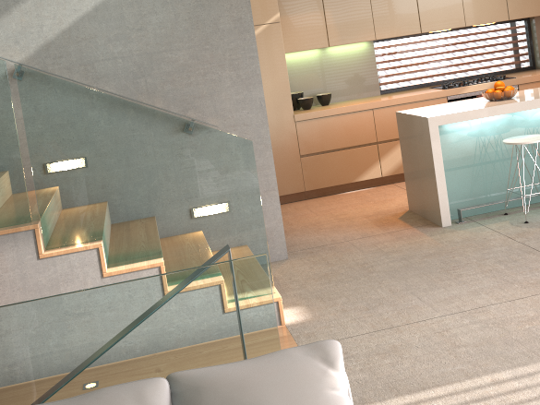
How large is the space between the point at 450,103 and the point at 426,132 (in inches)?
31.8

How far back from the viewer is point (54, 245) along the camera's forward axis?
15.8ft

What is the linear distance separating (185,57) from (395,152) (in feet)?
10.7

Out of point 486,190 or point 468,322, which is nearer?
point 468,322

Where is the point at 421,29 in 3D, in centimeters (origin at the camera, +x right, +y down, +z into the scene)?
(165, -186, 866)

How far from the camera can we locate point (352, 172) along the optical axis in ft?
28.0

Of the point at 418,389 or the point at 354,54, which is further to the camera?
the point at 354,54

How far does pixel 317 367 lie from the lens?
2.23 metres

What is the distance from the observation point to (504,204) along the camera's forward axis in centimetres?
687

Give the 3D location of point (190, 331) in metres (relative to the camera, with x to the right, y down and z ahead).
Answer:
(-0.26, 0.42, 2.82)

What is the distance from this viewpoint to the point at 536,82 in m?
8.74

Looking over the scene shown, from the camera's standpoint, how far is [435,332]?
14.9 feet

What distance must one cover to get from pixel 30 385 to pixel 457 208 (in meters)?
4.59

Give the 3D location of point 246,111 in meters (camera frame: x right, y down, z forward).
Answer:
(-0.18, -0.69, 6.19)

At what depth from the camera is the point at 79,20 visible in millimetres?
5869

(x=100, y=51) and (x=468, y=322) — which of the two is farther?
(x=100, y=51)

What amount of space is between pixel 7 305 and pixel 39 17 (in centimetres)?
362

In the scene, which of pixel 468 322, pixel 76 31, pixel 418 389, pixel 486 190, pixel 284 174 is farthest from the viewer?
pixel 284 174

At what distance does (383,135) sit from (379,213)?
1375 mm

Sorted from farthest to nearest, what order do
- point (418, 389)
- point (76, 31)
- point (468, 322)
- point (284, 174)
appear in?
1. point (284, 174)
2. point (76, 31)
3. point (468, 322)
4. point (418, 389)

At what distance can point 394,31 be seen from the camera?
28.2ft

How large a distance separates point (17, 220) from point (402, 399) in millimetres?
2358

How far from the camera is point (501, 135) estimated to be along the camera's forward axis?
677 cm
